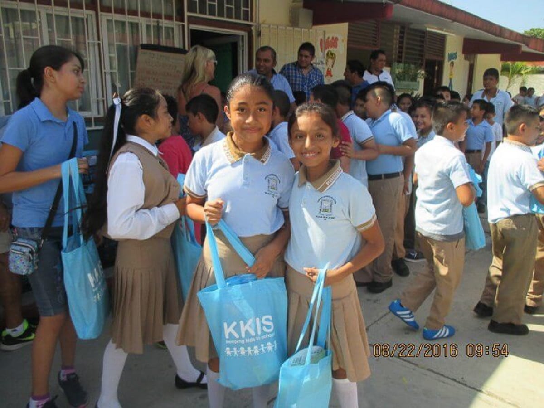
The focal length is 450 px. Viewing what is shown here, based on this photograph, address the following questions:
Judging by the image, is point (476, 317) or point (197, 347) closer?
point (197, 347)

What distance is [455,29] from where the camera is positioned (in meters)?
8.80

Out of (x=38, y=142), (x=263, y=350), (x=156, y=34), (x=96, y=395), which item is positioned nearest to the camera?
(x=263, y=350)

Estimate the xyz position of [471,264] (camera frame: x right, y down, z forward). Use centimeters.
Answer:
(195, 59, 438)

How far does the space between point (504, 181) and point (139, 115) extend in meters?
2.32

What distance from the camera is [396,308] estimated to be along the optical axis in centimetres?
307

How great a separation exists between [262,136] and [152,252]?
77cm

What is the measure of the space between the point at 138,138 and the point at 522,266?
101 inches

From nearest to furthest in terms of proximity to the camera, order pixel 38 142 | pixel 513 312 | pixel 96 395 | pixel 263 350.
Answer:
pixel 263 350 < pixel 38 142 < pixel 96 395 < pixel 513 312

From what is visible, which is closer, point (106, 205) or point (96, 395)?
point (106, 205)

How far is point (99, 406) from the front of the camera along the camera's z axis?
2.14 metres

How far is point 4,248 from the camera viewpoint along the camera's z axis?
2801 mm

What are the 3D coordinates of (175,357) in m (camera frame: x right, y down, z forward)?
(-0.52, 0.82, 2.39)

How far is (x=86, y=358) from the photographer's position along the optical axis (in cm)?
276

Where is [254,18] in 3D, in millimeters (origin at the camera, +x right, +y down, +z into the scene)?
(-217, -2246, 5410)

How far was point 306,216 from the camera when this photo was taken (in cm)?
179

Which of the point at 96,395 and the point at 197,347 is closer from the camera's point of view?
the point at 197,347

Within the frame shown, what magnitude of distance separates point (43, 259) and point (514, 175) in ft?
9.09

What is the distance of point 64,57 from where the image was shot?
208 centimetres

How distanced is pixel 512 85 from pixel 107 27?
22993mm

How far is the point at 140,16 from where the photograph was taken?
14.4 feet

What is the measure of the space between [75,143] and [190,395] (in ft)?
4.72

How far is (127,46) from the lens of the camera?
4.37 meters
